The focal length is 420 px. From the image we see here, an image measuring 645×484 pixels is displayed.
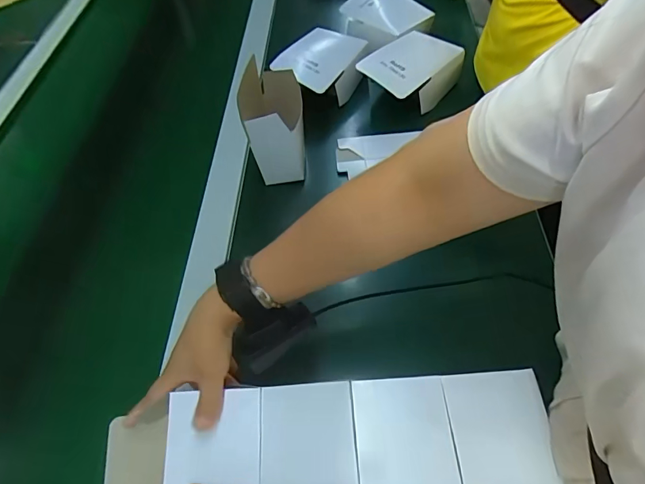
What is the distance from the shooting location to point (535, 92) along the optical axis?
23.0 centimetres

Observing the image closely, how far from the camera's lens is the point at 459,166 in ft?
0.97

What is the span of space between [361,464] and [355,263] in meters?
0.17

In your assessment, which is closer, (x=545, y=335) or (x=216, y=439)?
(x=216, y=439)

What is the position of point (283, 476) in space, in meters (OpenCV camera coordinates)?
(-0.032, 0.193, 0.349)

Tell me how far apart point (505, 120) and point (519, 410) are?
9.89 inches

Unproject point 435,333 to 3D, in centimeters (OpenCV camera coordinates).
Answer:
(13.3, 10.8, 50.0)

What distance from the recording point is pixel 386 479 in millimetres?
345

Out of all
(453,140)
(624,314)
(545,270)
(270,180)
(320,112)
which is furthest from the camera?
(320,112)

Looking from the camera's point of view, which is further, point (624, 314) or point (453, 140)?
point (453, 140)

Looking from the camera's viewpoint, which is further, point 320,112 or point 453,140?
point 320,112

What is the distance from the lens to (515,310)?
0.47 meters

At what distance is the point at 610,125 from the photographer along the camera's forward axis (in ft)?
0.62

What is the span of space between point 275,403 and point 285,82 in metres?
0.43

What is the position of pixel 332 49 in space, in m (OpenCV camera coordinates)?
(0.016, -0.327, 0.713)

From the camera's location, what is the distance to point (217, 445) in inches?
14.33

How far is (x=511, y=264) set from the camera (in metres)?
0.46

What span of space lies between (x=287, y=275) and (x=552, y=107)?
0.23 metres

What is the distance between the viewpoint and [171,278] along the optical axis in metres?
1.11

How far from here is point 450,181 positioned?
11.89 inches

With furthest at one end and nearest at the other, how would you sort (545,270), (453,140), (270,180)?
(270,180) > (545,270) > (453,140)

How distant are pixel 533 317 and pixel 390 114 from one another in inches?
16.57

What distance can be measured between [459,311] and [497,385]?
126 mm
